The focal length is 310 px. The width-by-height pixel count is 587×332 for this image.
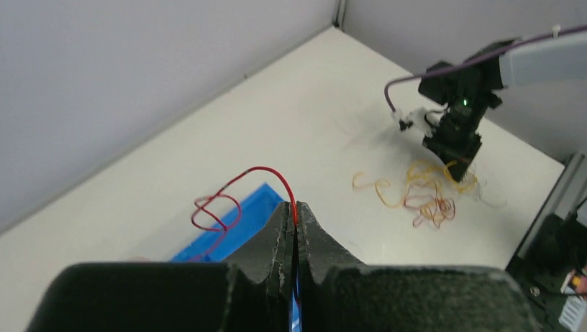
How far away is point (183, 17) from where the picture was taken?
603 millimetres

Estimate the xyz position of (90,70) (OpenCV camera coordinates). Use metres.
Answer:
(-0.347, -0.164, 0.536)

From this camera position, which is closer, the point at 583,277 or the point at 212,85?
the point at 583,277

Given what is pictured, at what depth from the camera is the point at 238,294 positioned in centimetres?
3.5

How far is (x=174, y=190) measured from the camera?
633mm

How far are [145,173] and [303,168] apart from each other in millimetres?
329

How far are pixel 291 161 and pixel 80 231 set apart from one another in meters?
0.428

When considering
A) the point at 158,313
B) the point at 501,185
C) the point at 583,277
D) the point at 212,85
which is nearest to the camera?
the point at 158,313

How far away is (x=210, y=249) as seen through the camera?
1.603 feet

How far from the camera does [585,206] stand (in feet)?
1.485

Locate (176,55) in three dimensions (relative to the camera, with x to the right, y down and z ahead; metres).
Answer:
(-0.239, -0.226, 0.643)

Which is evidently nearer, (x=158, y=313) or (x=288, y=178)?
(x=158, y=313)

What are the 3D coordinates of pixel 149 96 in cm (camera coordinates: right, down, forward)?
(-30.1, -14.5, 65.6)

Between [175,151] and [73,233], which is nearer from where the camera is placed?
[73,233]

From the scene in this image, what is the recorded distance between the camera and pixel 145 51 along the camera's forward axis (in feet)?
1.931

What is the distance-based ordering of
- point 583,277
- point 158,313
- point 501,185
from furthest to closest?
point 501,185 → point 583,277 → point 158,313

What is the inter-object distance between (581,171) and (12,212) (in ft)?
3.884

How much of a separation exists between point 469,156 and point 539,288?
264 mm

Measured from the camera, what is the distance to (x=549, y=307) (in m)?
0.527

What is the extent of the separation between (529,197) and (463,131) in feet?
0.816

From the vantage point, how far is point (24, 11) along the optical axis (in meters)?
0.428

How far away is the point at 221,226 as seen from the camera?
0.490m

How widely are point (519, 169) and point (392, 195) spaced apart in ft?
1.023
